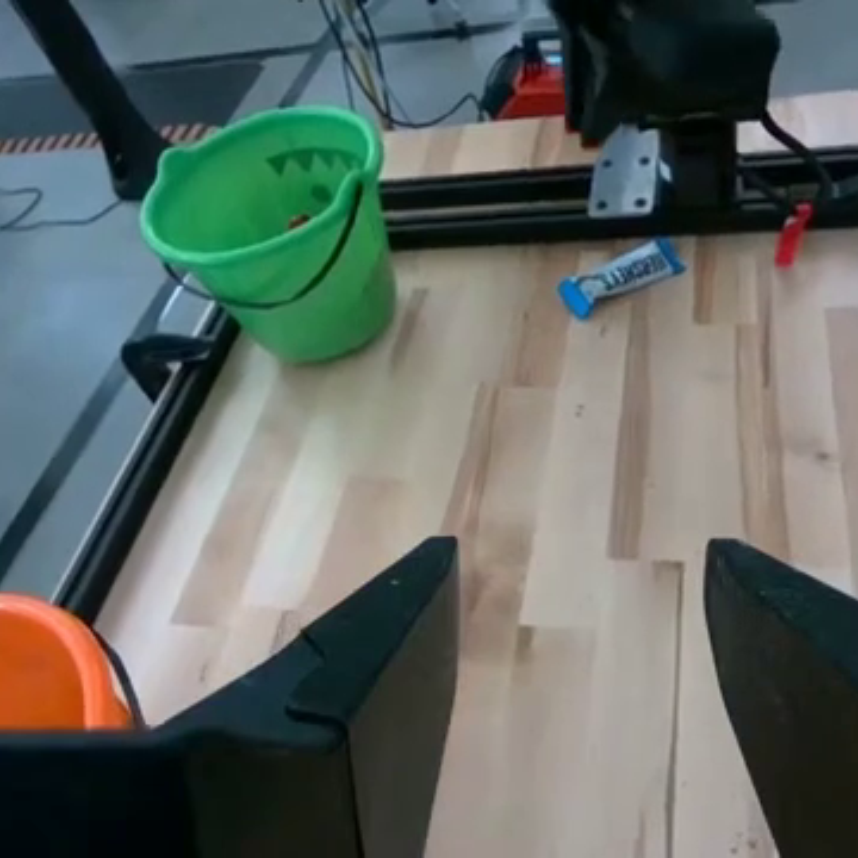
width of the green basket at (282,168) more than 10 centimeters?
(A) Yes
(B) No
Answer: (A) Yes
Does the green basket at (282,168) need moving right or left to be centred horizontally in the frame?
(A) left
(B) right
Answer: (B) right
